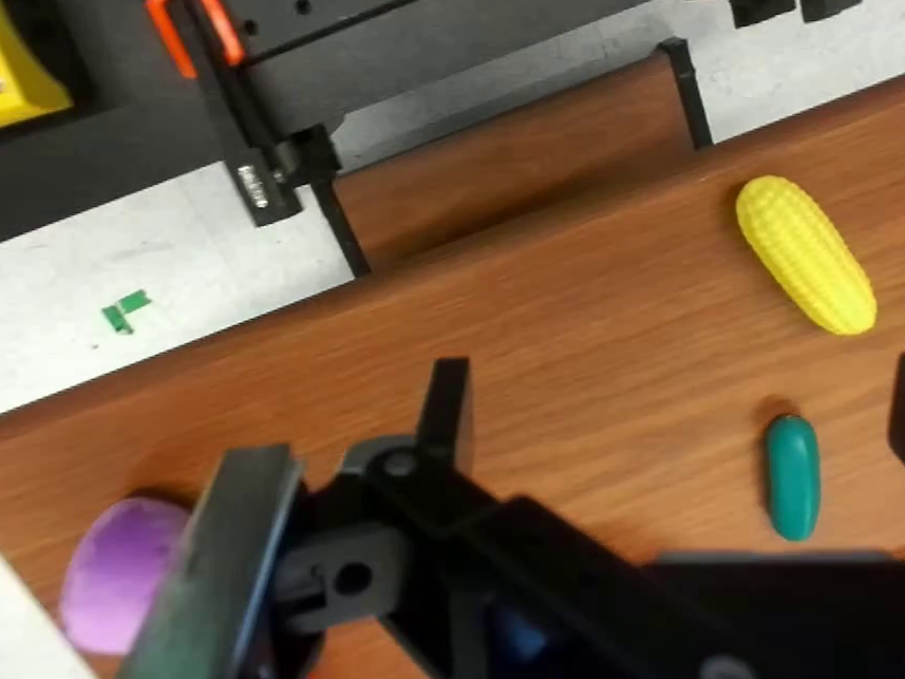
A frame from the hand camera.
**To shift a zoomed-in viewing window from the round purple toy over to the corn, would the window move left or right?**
Right.

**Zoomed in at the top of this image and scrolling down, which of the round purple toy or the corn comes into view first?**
The corn.

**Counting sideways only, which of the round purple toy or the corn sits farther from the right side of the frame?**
The round purple toy.

